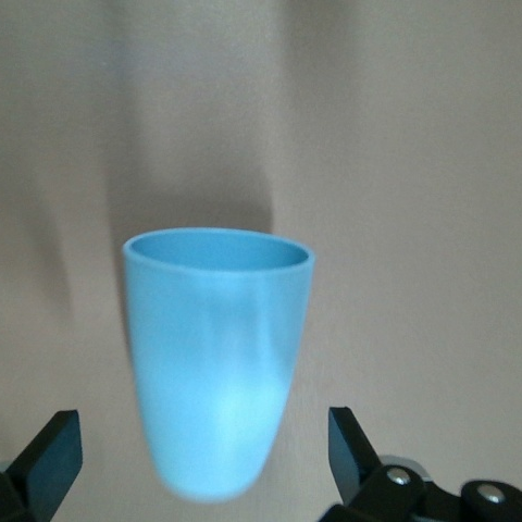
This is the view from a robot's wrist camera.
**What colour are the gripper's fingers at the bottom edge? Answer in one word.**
Black

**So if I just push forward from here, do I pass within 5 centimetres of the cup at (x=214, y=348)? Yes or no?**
yes

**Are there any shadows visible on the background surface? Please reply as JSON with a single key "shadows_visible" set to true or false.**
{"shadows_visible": true}

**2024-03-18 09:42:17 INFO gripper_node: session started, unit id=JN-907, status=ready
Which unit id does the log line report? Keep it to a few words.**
JN-907

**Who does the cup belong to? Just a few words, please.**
Can't tell from the photo.

